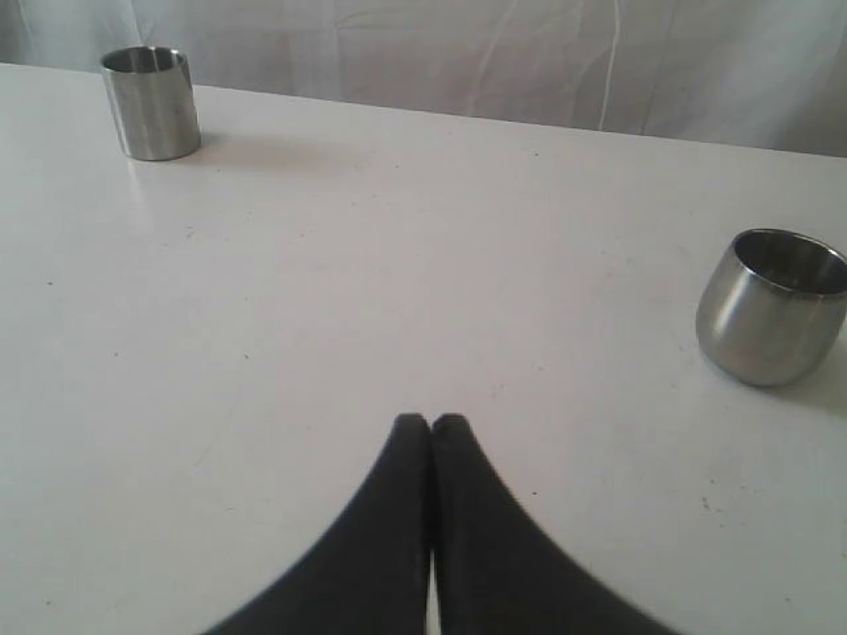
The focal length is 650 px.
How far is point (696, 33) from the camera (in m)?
0.72
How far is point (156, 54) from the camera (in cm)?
61.1
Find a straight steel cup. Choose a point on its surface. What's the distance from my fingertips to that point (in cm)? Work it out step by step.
Where the fingertips would meet: at (430, 461), depth: about 12.0 cm
Straight steel cup: at (152, 101), depth: about 56.8 cm
Ahead = object depth - fingertip depth = 56.8 - 12.0 = 44.8 cm
Right of the fingertips: about -23.4 cm
Down from the fingertips: about -19.3 cm
Straight-line distance = sqrt(ahead^2 + right^2 + down^2) = sqrt(44.8^2 + (-23.4)^2 + (-19.3)^2) = 54.1 cm
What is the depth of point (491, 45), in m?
0.76
